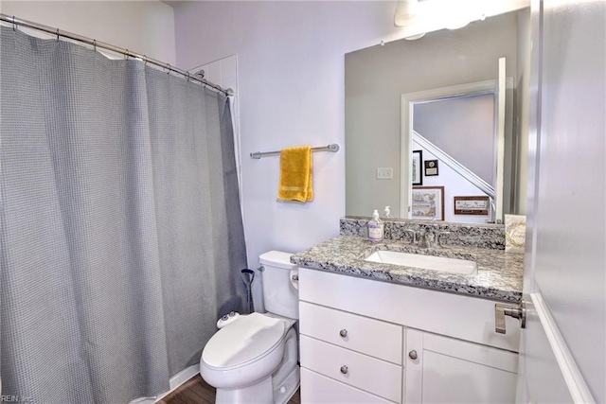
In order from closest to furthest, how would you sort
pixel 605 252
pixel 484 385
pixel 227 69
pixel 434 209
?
1. pixel 605 252
2. pixel 484 385
3. pixel 434 209
4. pixel 227 69

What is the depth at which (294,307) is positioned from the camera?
165cm

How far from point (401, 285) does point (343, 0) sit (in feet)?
4.98

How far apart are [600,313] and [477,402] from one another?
2.91 feet

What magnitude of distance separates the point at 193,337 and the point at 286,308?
2.01 feet

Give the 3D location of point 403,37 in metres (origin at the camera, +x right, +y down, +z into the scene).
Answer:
(0.51, -0.83, 1.42)

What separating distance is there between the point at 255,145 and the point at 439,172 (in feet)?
3.93

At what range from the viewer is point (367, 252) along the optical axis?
1329 millimetres

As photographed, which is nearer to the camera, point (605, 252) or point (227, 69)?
point (605, 252)

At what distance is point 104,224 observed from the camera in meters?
1.31

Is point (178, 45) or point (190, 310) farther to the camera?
point (178, 45)

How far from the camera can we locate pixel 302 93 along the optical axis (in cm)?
174

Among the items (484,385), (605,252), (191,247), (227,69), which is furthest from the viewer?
(227,69)

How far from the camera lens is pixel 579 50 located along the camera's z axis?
0.37m

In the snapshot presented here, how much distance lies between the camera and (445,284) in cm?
95

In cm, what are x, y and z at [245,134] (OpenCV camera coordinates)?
(-41, -48, 202)

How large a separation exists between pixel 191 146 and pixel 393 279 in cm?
137

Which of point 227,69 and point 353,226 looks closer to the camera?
point 353,226

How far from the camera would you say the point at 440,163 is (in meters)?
1.40

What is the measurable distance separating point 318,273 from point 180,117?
120cm

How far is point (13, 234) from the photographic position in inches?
40.7

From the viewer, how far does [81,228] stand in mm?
1229

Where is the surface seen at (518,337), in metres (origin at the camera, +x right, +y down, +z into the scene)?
(0.66, 0.41, 0.86)
